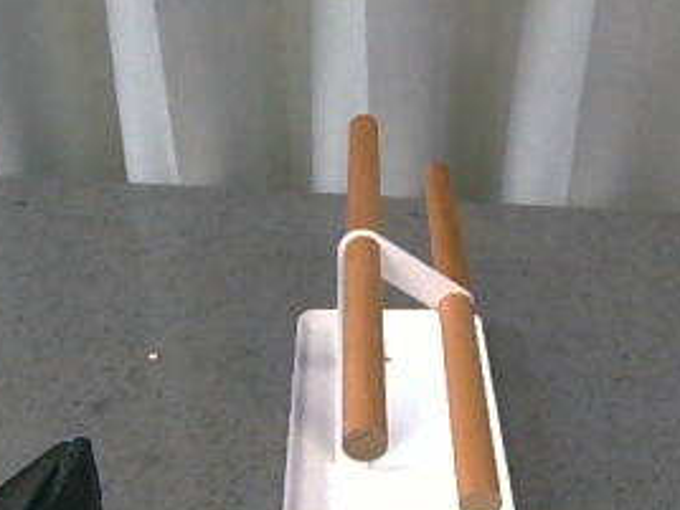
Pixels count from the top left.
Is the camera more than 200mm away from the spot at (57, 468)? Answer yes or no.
no
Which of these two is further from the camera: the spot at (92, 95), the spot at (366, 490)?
the spot at (92, 95)
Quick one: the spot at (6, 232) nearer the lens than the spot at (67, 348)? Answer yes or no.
no
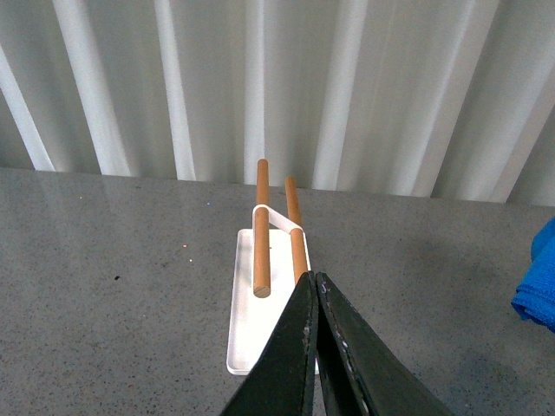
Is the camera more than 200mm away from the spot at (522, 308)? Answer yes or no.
yes
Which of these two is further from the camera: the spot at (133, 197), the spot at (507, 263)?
the spot at (133, 197)
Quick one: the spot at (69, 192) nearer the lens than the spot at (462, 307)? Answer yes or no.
no
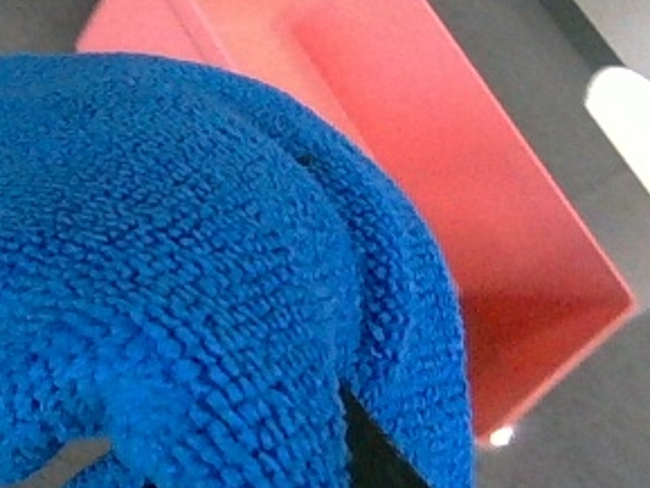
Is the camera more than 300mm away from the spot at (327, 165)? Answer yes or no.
no
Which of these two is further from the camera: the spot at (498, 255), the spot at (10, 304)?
the spot at (498, 255)
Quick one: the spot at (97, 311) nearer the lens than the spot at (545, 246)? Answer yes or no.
yes
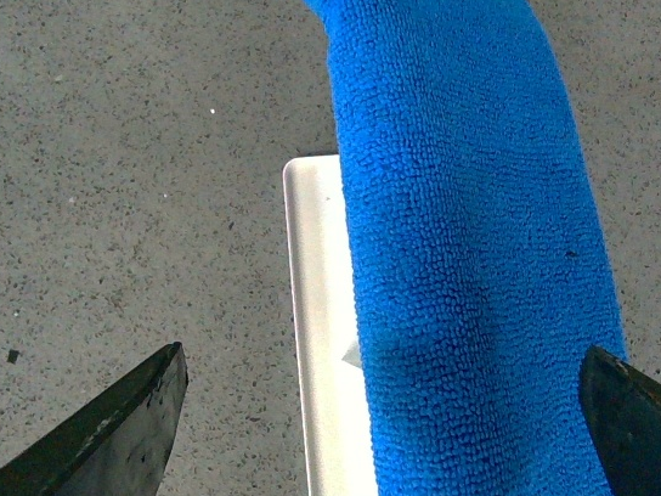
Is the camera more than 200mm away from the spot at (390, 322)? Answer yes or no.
no
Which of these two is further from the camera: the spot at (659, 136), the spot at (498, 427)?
the spot at (659, 136)
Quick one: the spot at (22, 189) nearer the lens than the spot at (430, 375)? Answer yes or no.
no
